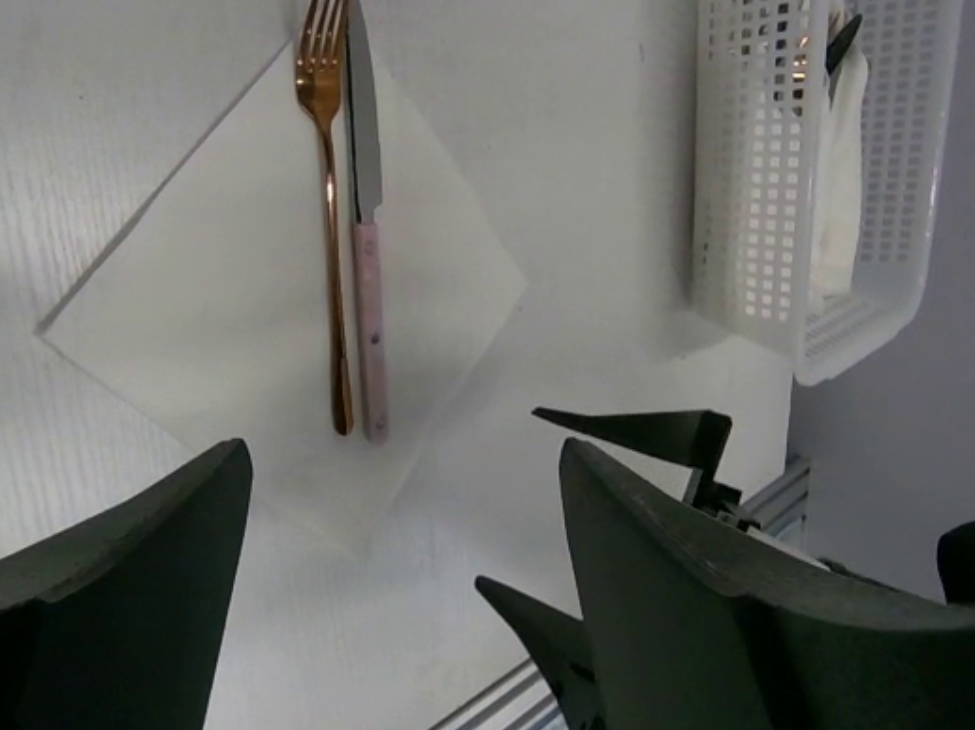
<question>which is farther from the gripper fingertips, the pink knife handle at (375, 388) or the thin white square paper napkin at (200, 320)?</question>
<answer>pink knife handle</answer>
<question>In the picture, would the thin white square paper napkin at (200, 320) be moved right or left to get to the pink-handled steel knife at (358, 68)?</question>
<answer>right</answer>
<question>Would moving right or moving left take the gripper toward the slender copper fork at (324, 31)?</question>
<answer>left</answer>
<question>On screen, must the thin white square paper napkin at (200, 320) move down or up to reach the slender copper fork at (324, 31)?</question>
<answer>up</answer>
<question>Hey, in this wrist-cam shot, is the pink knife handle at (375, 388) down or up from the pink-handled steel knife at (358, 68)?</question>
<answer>down</answer>
